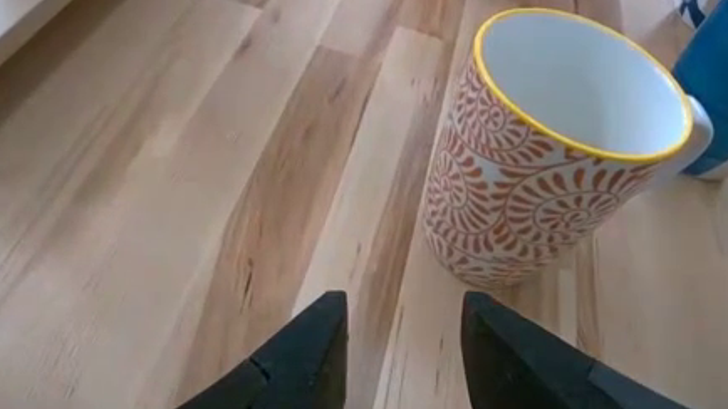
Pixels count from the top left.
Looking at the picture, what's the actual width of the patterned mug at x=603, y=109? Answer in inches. 4.5 in
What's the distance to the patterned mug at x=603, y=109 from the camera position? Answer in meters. 0.236 m
